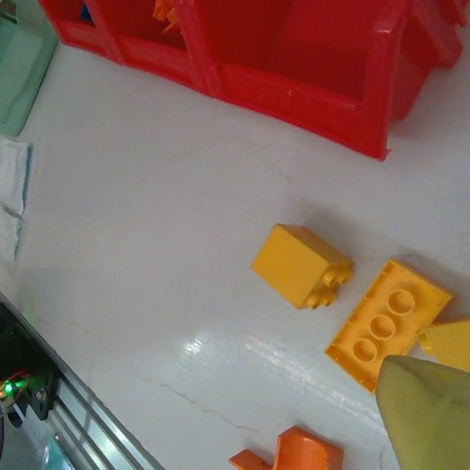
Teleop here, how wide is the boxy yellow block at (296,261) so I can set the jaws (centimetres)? approximately 5cm
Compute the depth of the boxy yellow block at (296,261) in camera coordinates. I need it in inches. approximately 8in
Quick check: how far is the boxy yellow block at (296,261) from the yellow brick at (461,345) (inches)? approximately 3in
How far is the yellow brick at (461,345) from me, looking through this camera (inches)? approximately 6in
